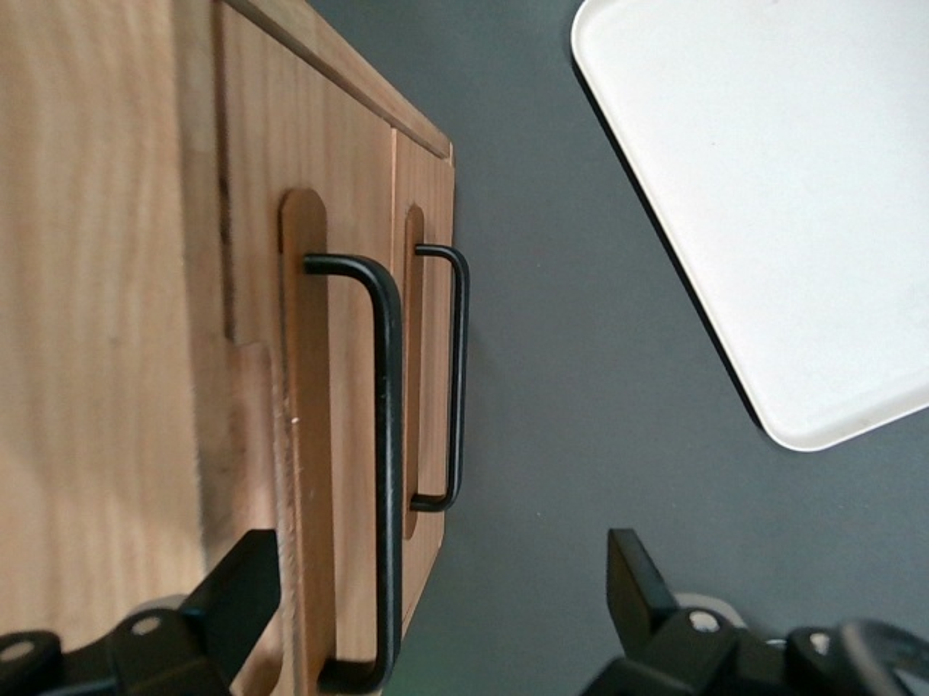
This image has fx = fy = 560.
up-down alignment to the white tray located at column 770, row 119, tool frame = 7.3 in up.
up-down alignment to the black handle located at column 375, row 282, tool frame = 2.8 in up.
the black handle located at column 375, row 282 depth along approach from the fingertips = 1.5 in.
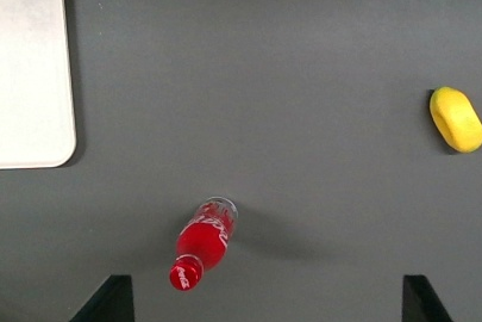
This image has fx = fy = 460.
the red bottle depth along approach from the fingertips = 11.9 in.
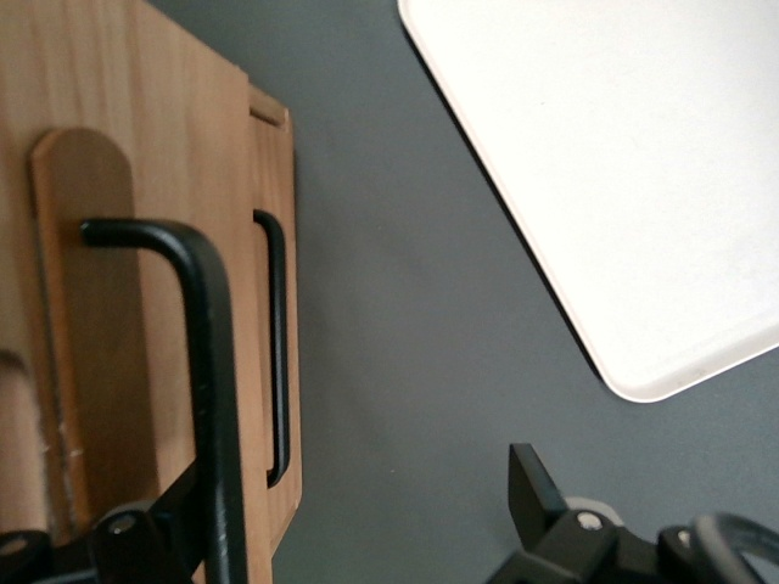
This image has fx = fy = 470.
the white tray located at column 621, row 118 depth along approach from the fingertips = 8.4 in.
